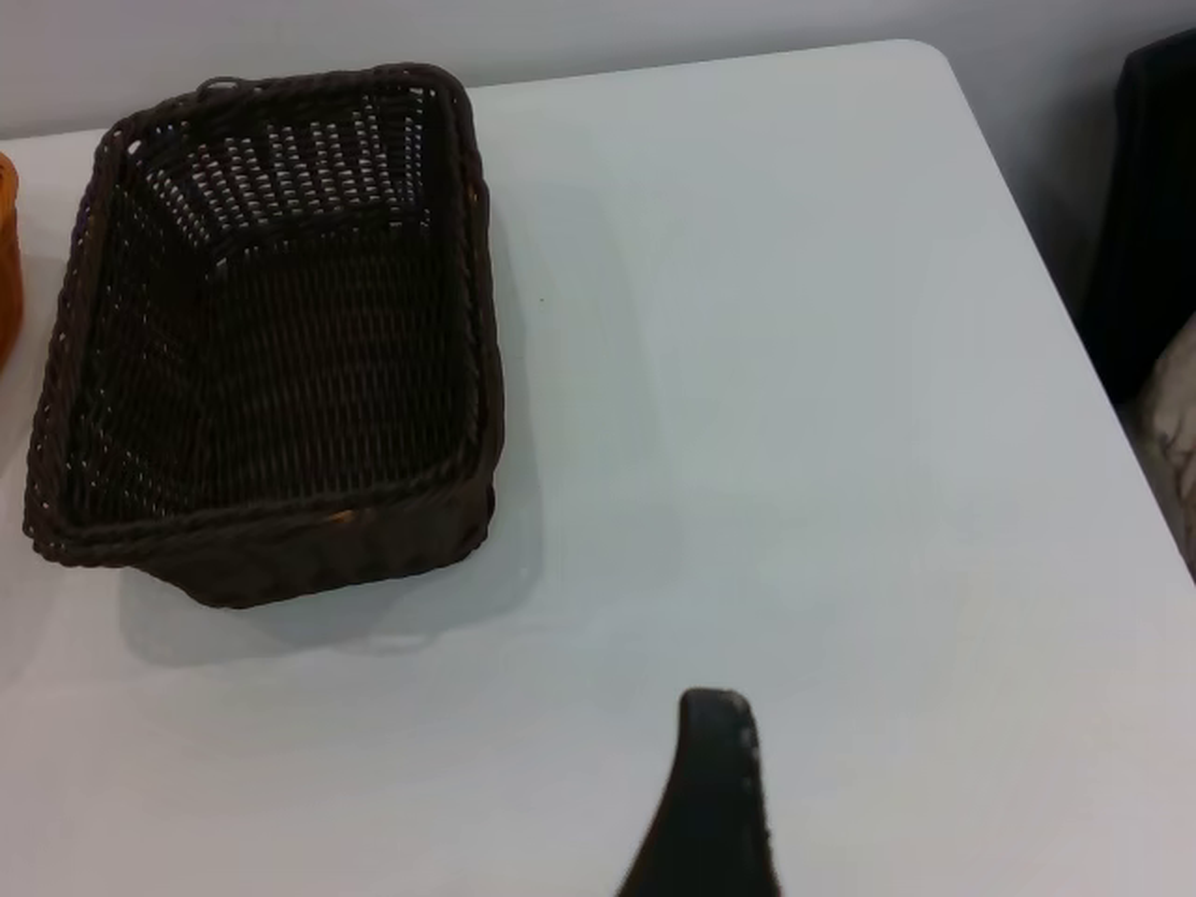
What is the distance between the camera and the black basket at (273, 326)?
The black basket at (273, 326) sits about 61.1cm away.
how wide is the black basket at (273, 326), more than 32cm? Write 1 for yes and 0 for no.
0
